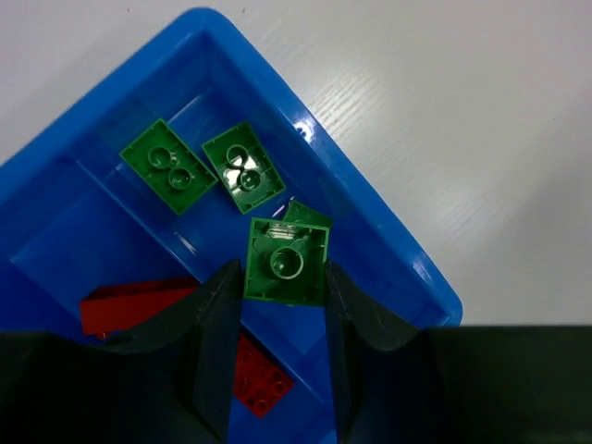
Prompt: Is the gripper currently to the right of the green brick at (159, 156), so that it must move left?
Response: Yep

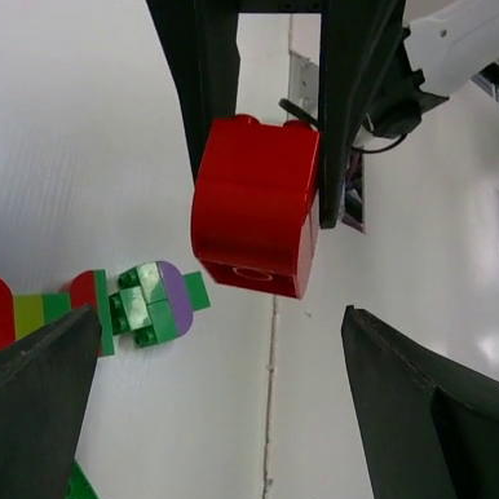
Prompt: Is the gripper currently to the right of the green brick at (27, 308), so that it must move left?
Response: Yep

